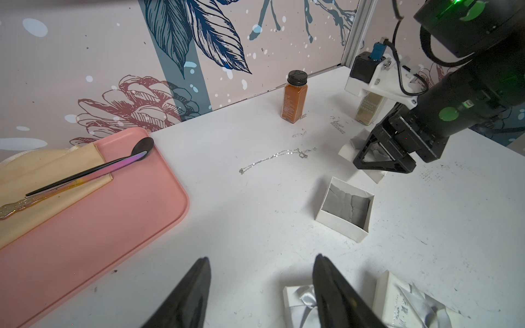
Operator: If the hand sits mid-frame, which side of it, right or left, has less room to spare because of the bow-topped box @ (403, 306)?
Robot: right
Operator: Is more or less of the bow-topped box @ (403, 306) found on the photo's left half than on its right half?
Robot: less
